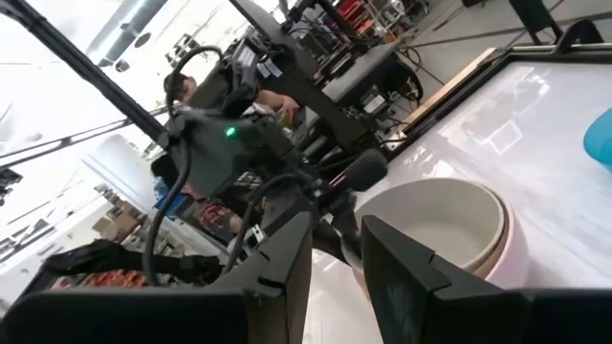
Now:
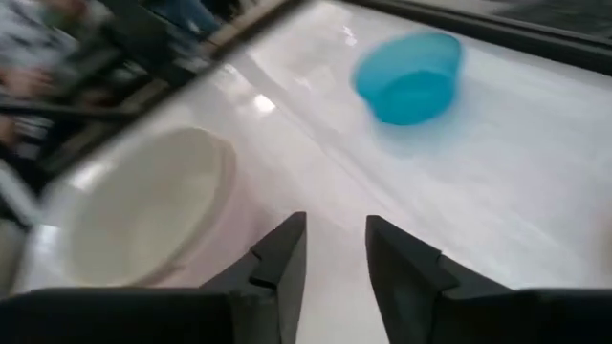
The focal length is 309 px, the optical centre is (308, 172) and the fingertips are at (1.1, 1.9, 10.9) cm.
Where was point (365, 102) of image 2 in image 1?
[603, 166]
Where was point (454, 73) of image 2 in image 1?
out of view
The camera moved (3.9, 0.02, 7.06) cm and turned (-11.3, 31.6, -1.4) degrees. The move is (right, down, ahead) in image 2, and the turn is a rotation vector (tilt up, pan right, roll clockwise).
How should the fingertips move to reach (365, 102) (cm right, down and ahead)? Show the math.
Match in image 1: (603, 166)
Lens distortion: too large to triangulate
Depth by eye ≈ 33.0 cm
Right of the camera = (x − centre x) × depth ÷ focal length = (365 − 308) × 33.0 ÷ 309 = 6.1 cm
Down from the camera = (y − centre y) × depth ÷ focal length = (102 − 172) × 33.0 ÷ 309 = -7.5 cm
Offset = (right, down, depth) − fingertips = (6.1, -7.5, 33.0) − (1.1, 1.9, 10.9) = (5.0, -9.4, 22.1) cm
Between the fingers? no
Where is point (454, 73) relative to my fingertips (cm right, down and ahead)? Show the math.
Match in image 1: out of view, so can't triangulate
Depth by eye ≈ 30.1 cm
Right of the camera ≈ 14.4 cm
Down from the camera ≈ -9.8 cm
Offset = (right, down, depth) − fingertips = (14.4, -9.8, 30.1) − (1.1, 1.9, 10.9) = (13.3, -11.7, 19.2) cm
Between the fingers? no
